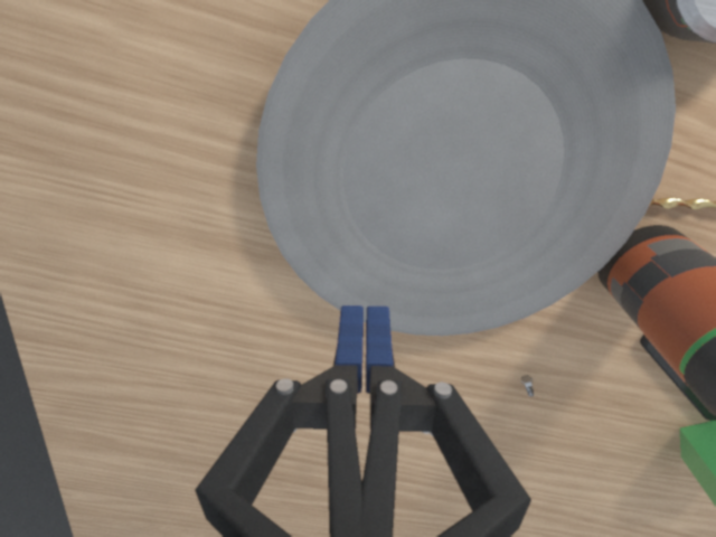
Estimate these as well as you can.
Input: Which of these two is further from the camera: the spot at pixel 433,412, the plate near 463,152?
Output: the plate near 463,152
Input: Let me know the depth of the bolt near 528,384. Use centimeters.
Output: 35.5 centimeters
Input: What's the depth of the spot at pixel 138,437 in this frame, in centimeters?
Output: 42.8 centimeters
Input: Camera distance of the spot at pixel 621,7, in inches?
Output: 7.4 inches
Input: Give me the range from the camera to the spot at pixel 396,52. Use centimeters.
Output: 20.9 centimeters
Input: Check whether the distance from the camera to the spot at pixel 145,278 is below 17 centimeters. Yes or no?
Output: no
